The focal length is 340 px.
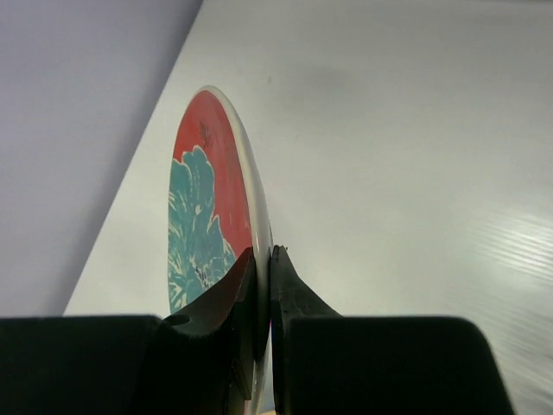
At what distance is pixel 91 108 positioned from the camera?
1.501 feet

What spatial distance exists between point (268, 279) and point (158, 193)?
0.41 meters

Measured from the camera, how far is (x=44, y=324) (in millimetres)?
34

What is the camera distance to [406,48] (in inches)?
14.30

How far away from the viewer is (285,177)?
396 mm

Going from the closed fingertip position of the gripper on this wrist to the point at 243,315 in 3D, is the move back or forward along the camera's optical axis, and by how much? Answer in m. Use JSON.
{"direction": "back", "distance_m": 0.072}

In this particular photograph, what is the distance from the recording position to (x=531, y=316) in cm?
27.3

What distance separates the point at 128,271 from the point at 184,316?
0.45 m

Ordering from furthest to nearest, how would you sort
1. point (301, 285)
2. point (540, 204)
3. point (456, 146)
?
point (456, 146)
point (540, 204)
point (301, 285)

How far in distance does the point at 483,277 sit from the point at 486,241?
3.2 centimetres

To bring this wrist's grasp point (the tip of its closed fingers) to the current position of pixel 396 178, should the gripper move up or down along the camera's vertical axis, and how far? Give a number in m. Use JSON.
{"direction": "up", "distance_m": 0.051}

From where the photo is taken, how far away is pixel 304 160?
390 millimetres

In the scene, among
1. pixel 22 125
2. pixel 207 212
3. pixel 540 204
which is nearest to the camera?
pixel 207 212

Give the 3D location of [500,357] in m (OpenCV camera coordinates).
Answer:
(0.182, 0.121, 0.277)

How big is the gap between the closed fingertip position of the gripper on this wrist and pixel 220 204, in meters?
0.05

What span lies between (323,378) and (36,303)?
0.61m

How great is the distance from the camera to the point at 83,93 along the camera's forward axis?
442mm

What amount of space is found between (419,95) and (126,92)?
1.284 feet

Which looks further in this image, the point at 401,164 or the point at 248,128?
the point at 248,128

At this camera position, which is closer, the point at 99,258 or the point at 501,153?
the point at 501,153

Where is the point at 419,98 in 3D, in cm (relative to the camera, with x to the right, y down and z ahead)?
(14.4, -11.3, 34.7)

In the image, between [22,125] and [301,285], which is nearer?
[301,285]

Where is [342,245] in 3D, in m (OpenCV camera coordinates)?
(0.066, 0.036, 0.352)

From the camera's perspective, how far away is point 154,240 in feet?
1.53

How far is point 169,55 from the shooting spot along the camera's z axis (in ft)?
1.70

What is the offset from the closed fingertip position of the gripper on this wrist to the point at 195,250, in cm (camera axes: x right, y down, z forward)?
(-4.8, 0.7, 7.1)

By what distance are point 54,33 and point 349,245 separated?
0.41 meters
